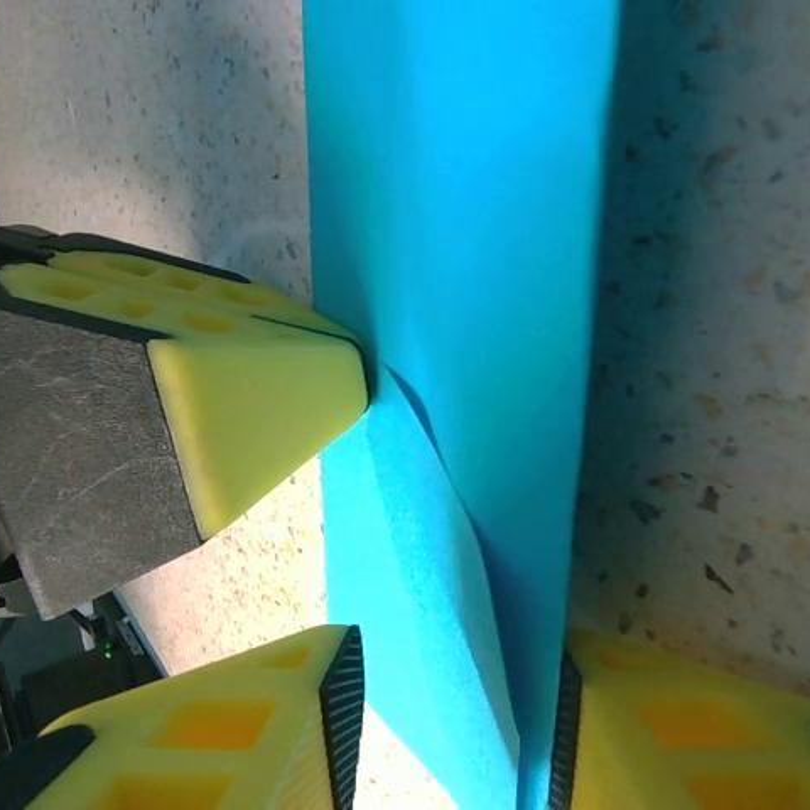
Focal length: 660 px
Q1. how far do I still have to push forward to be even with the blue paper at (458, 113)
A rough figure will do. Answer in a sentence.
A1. The blue paper at (458, 113) lies ahead of the gripper tips, along the gripper axis, by 3 cm.

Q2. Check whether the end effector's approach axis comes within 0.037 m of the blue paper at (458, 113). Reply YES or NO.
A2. NO

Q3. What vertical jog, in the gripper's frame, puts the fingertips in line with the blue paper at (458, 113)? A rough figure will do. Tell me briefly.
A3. It's 7 cm up.

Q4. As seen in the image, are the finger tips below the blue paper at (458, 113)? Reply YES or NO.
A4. YES.

